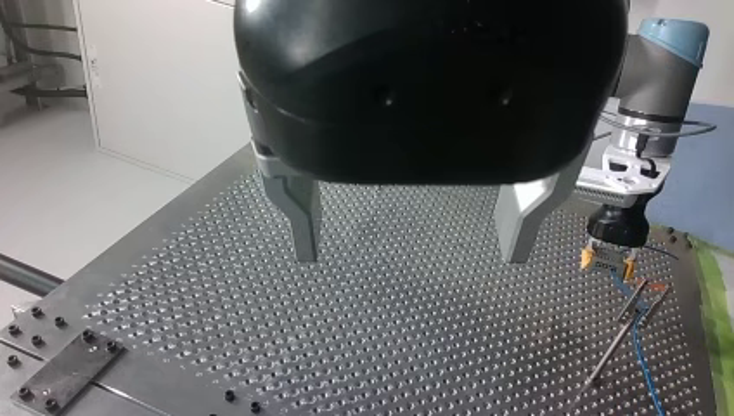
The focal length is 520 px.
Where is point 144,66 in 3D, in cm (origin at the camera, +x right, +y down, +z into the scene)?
(-75.6, -52.2, 174.9)

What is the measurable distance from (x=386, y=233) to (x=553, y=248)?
0.28m

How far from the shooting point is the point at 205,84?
1.71 metres

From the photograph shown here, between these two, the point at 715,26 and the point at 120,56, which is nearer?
the point at 715,26

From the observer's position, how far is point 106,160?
2.06 m

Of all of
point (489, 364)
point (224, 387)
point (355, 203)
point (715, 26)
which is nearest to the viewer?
point (224, 387)

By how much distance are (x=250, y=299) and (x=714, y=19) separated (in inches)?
47.44

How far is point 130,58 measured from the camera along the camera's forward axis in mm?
1749

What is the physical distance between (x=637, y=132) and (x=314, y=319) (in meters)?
0.46

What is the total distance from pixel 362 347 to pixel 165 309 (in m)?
0.24

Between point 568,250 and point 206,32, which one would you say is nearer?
point 568,250

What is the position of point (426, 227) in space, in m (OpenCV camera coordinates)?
(0.088, 0.006, 0.855)

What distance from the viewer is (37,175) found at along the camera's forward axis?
191.1cm

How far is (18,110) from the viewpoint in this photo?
2224mm

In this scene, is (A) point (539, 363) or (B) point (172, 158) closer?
(A) point (539, 363)

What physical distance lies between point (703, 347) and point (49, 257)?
1.70 metres

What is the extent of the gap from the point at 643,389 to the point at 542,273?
0.708ft

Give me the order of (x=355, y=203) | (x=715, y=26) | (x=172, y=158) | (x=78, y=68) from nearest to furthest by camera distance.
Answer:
(x=355, y=203)
(x=715, y=26)
(x=172, y=158)
(x=78, y=68)

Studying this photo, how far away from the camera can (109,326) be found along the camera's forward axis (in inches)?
23.20

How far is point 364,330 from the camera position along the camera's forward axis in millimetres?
652

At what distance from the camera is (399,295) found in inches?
28.10

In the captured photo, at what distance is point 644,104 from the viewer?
0.63 meters

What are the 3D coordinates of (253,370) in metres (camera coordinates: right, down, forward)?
(-0.131, 0.159, 0.577)
